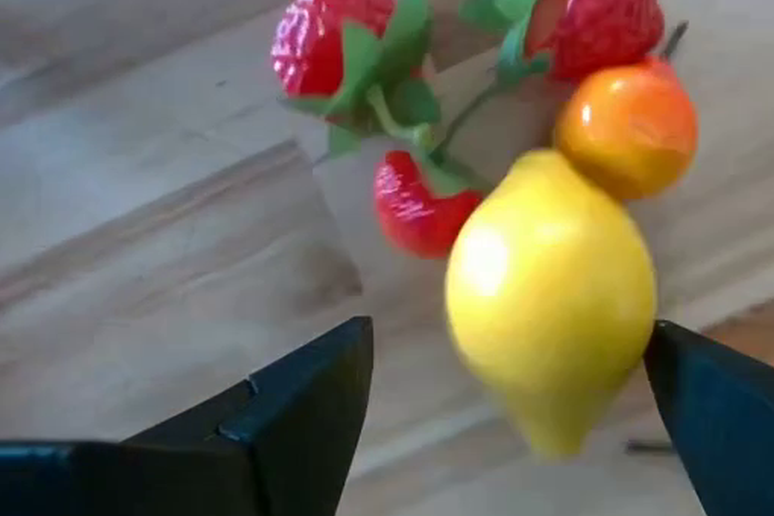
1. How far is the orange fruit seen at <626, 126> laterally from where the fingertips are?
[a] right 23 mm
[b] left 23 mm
[a]
